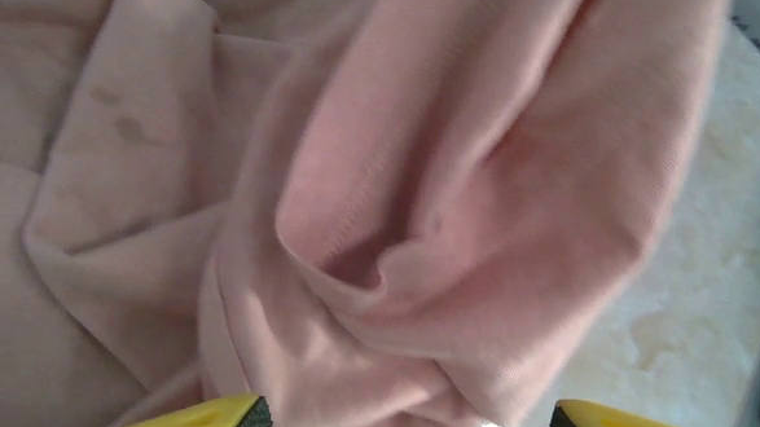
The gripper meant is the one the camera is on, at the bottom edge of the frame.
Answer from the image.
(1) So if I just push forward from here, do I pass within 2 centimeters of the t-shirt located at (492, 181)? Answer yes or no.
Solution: no
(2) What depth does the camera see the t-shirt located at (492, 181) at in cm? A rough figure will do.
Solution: 15 centimeters
